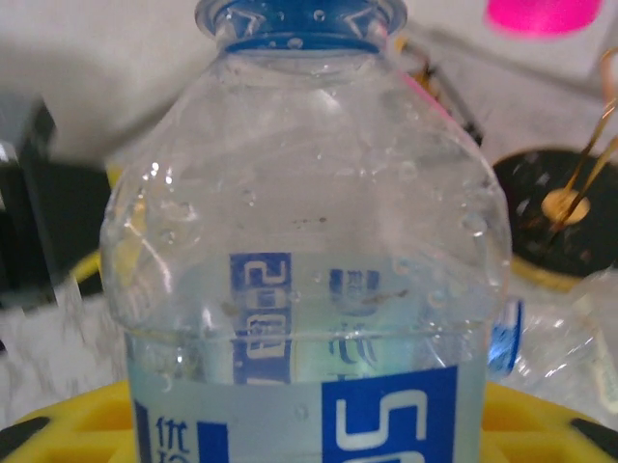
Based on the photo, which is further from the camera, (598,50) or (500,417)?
(598,50)

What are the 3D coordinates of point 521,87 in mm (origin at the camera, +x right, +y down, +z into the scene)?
(263, -182, 464)

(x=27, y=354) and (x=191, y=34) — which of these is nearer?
(x=27, y=354)

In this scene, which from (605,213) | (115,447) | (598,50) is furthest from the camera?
(598,50)

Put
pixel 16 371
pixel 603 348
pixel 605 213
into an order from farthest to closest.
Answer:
pixel 16 371
pixel 605 213
pixel 603 348

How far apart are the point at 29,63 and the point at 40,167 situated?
0.42 meters

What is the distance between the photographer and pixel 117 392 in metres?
0.07

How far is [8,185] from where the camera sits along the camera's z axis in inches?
6.55

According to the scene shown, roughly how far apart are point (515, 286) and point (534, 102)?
24.9 centimetres

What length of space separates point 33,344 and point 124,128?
352 mm

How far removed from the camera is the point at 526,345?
27.9 cm

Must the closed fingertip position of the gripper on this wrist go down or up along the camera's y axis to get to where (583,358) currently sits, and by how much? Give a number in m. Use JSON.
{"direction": "down", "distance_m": 0.059}

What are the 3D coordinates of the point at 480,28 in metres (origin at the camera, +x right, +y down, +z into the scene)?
(0.227, -0.273, 0.497)

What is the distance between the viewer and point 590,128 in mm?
410

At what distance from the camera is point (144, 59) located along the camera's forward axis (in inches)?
21.93

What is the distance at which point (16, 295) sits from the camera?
6.56 inches

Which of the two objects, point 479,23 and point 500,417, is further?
point 479,23

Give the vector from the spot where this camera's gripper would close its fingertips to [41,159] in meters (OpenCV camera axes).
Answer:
(-0.122, -0.070, 0.077)

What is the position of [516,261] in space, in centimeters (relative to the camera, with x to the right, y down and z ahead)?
(17.8, 2.3, 32.4)

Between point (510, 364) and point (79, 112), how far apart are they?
1.995 feet

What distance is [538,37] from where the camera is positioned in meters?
0.29

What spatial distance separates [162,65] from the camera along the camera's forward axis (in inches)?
22.79

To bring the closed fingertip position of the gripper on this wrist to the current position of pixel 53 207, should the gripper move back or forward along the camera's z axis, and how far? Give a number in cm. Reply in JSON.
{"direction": "forward", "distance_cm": 7.5}

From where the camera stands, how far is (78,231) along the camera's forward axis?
0.563 ft

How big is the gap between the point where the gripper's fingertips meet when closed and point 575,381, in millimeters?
285

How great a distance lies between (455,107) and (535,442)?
1.458 ft

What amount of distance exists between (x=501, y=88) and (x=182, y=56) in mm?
465
